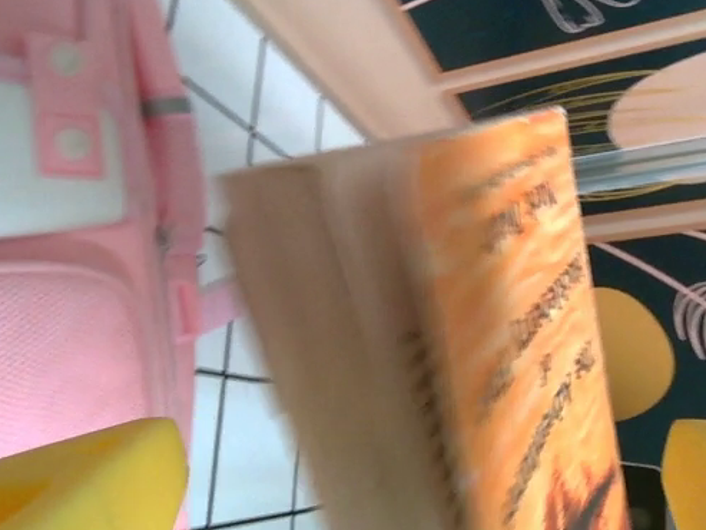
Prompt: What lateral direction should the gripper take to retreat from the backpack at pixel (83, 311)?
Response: right

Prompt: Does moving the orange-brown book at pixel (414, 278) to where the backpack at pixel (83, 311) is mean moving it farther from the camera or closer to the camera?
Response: farther

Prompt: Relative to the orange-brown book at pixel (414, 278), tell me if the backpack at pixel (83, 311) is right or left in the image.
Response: left

